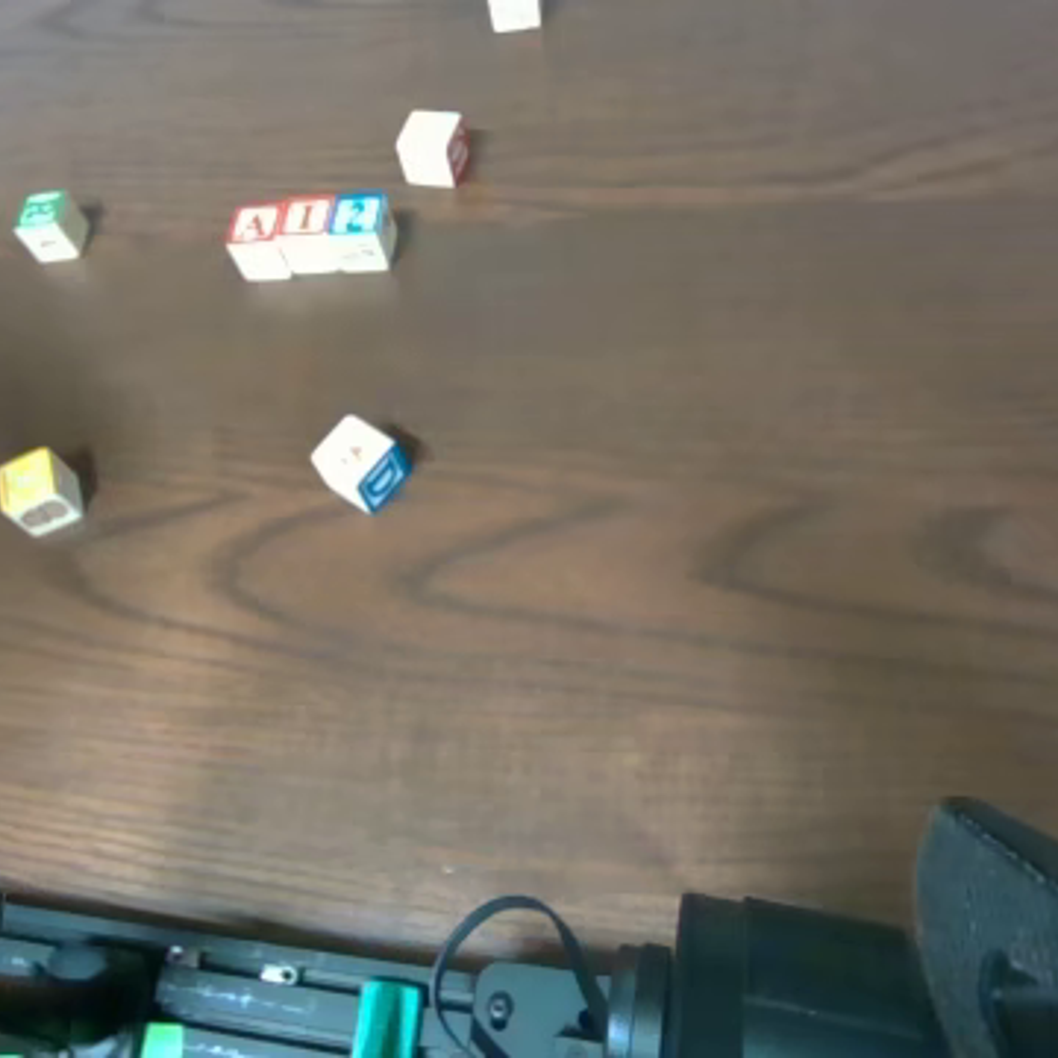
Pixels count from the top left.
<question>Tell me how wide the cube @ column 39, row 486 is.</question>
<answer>around 4.1 cm</answer>
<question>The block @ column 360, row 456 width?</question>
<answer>around 4.3 cm</answer>
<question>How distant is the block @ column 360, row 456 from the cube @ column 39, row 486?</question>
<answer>around 17.2 cm</answer>
